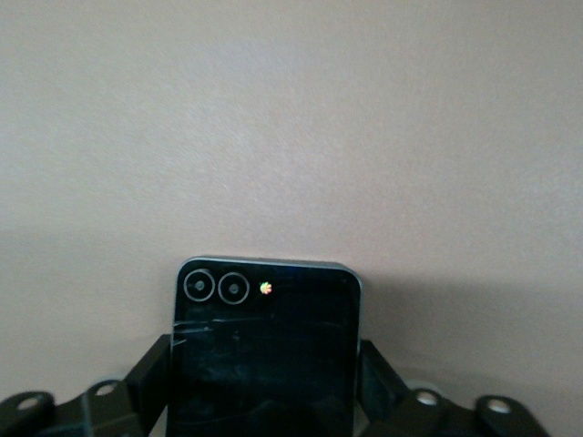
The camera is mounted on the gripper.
Tell me how far into the scene the surface at (138,135) sits, measured from the camera. Reply in plain English. Answer: 15.4cm from the camera.
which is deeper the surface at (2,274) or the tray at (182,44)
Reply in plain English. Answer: I can't spot any tray.
Q: distance between the surface at (470,155) and the surface at (550,61)? Reply in plain English. Answer: Around 5.1cm, point to point.
